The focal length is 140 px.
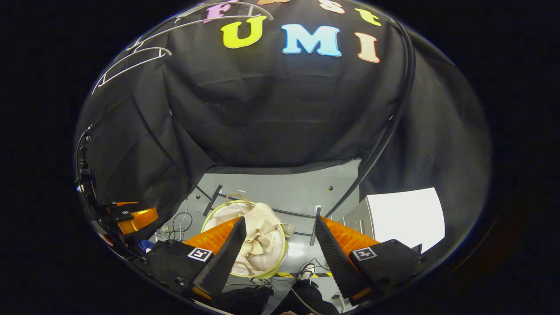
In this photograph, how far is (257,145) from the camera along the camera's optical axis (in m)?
1.08

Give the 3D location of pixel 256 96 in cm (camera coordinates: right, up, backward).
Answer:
(-15.8, 45.1, -76.6)

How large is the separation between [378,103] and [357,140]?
408 millimetres

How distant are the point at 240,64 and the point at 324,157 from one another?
104.9 centimetres

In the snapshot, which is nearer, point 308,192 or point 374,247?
point 374,247

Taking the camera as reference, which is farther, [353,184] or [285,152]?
[285,152]

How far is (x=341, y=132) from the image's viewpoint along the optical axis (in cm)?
98.9

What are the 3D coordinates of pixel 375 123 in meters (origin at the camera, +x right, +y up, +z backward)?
(0.746, 0.336, -0.886)

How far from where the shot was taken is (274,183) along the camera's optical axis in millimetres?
1182

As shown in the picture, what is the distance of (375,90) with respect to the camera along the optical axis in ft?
2.21

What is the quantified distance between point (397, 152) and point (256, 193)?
114.6cm

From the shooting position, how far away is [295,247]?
73.3 cm

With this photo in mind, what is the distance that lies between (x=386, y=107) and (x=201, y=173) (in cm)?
175.1

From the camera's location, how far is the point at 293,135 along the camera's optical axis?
1013 mm

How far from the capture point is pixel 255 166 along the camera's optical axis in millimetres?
1278

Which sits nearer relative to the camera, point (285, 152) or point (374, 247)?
point (374, 247)

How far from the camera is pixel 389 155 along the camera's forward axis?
31.71 inches
